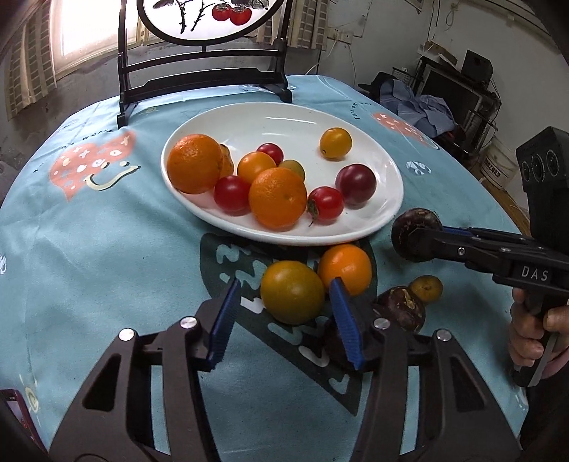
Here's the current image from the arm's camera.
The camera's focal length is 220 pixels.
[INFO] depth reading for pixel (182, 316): 12.5 centimeters
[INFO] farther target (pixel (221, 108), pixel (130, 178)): pixel (221, 108)
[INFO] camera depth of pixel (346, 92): 51.1 centimeters
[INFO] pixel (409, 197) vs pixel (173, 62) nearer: pixel (409, 197)
